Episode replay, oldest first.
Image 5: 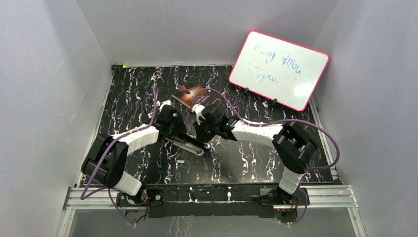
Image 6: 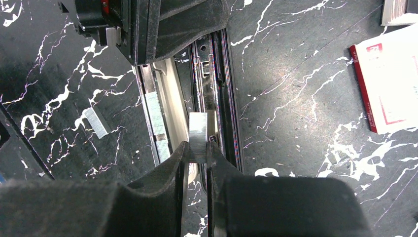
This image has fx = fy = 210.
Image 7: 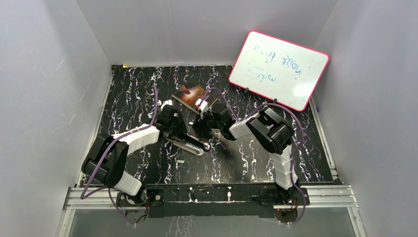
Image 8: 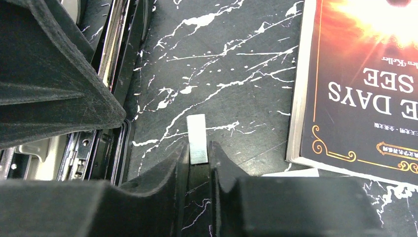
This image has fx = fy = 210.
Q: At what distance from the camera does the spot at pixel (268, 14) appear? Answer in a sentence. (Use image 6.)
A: From where the picture was taken, the spot at pixel (268, 14) is about 17.2 cm away.
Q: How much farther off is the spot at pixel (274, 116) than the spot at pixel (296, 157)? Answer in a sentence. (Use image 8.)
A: With the spot at pixel (296, 157) set to zero depth, the spot at pixel (274, 116) sits at 2.9 cm.
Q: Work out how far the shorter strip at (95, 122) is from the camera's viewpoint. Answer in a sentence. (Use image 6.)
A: The camera sees the shorter strip at (95, 122) at a depth of 21.6 cm.
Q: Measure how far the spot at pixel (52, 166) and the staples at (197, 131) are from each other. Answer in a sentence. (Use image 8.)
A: The straight-line distance between the spot at pixel (52, 166) and the staples at (197, 131) is 10.7 cm.
